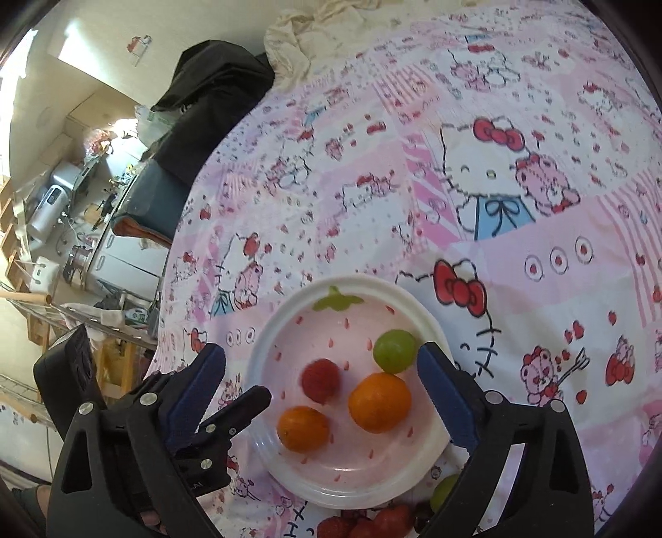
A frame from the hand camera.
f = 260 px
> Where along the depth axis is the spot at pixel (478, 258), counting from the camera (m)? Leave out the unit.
0.150
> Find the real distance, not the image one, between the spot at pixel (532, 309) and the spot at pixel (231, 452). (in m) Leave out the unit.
0.314
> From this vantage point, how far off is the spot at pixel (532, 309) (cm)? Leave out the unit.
11.9
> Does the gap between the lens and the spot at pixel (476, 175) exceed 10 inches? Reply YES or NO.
NO
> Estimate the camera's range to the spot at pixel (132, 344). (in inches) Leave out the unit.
54.9
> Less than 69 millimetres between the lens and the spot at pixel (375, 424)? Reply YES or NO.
NO
